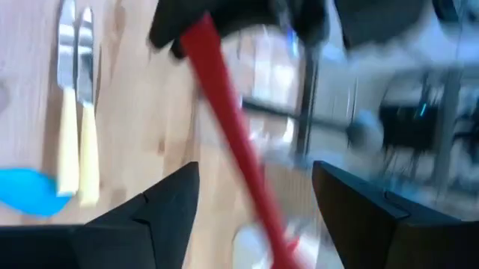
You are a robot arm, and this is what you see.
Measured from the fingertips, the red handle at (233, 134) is 35 mm away.
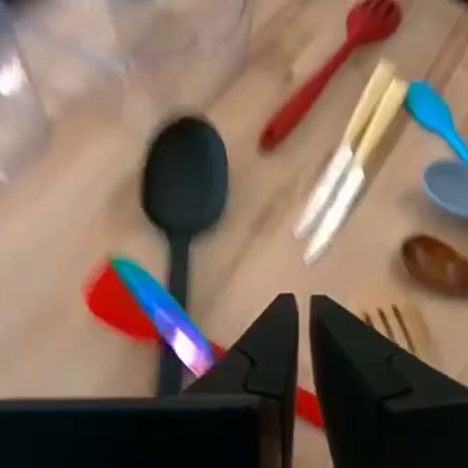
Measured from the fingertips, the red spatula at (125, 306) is 195 mm away.
